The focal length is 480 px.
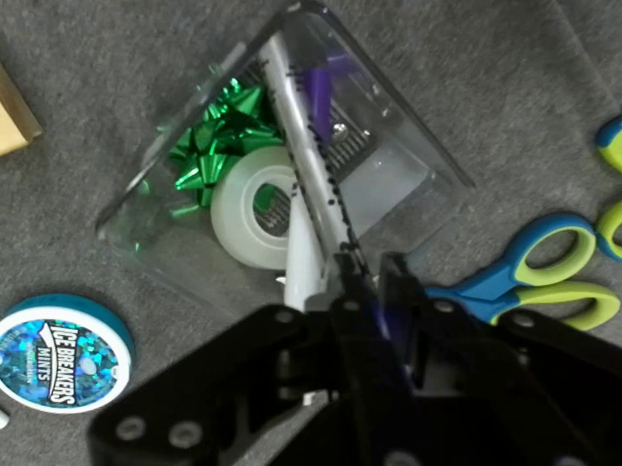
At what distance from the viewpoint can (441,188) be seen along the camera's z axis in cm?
25.7

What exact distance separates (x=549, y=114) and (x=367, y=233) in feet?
0.354

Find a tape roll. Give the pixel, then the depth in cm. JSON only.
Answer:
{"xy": [231, 217], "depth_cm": 21.6}

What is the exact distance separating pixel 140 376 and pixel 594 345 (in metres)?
0.260

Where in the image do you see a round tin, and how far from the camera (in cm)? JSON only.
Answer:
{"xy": [58, 362], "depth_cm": 26.0}

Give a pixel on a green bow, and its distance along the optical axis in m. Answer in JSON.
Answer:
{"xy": [223, 132], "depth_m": 0.213}

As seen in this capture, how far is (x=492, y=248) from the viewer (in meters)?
0.278

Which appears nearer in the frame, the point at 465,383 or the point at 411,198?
the point at 465,383

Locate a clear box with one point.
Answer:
[418,152]

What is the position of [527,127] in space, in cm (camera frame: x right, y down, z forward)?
(10.9, -5.3, 24.6)

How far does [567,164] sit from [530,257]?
57 mm

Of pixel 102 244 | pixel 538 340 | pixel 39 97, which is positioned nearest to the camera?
pixel 538 340

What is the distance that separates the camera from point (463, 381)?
9.9 cm

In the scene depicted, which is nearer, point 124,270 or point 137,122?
point 137,122

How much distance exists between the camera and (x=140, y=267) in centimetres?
26.0

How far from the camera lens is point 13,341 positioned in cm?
24.7

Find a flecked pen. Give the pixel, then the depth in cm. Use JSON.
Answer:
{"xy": [308, 152], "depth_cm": 17.9}

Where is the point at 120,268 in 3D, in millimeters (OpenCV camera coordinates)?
(-106, 20, 259)

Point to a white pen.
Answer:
(301, 259)

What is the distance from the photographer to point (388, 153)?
24.5cm

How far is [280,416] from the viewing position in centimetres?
11.9

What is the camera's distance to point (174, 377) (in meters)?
0.095

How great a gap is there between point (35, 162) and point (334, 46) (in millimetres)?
154
